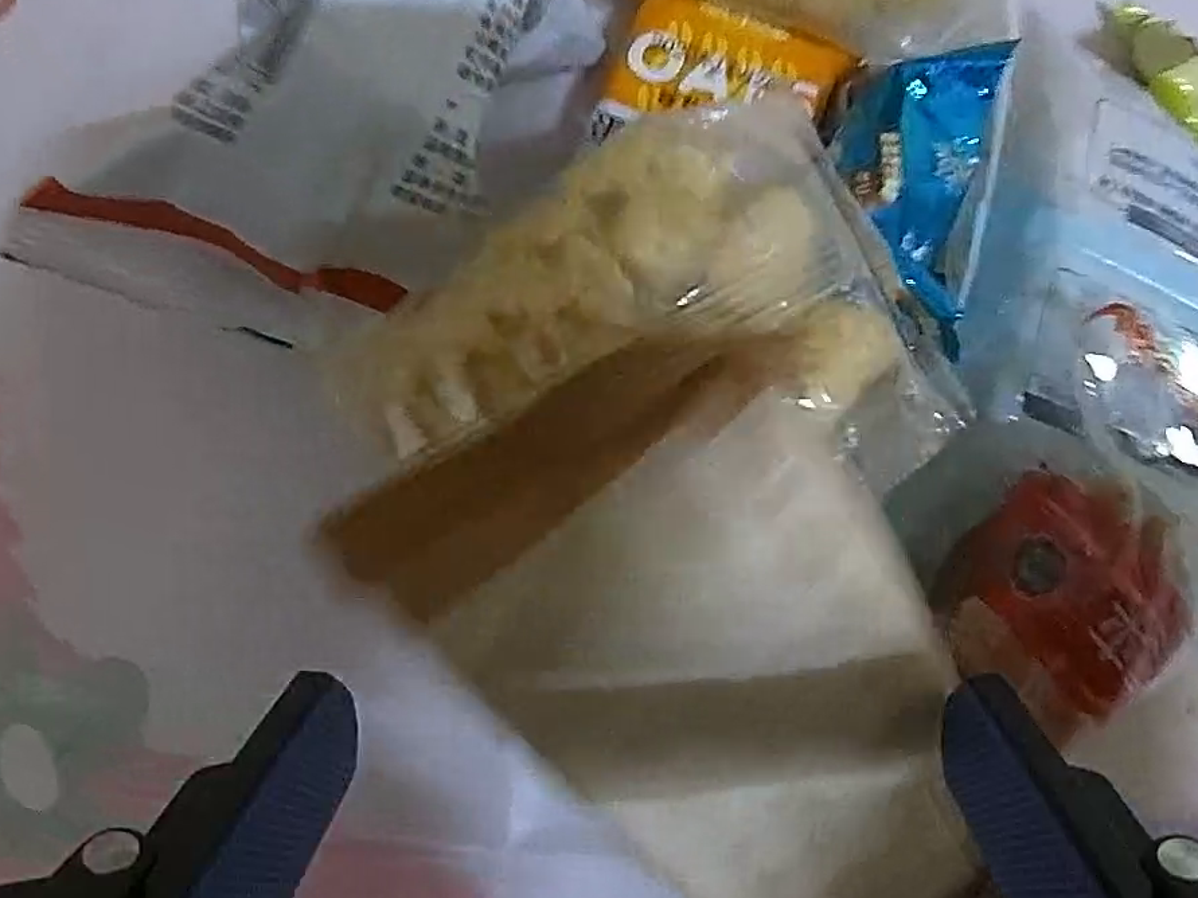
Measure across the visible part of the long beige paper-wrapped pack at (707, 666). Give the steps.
Physical span ≈ 5.5 cm
Edges: (552, 765), (897, 547)
Apparent span = sqrt((897 - 552)^2 + (765 - 547)^2) = 408 px
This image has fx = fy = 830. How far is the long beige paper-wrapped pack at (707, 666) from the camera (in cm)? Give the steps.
Depth = focal length * physical span / apparent span = 830 * 5.5 / 408 = 11.2 cm
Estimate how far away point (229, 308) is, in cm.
11.8
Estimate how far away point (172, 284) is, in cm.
11.2
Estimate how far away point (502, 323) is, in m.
0.109
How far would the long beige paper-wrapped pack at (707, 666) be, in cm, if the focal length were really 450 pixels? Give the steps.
Depth = focal length * physical span / apparent span = 450 * 5.5 / 408 = 6.1 cm
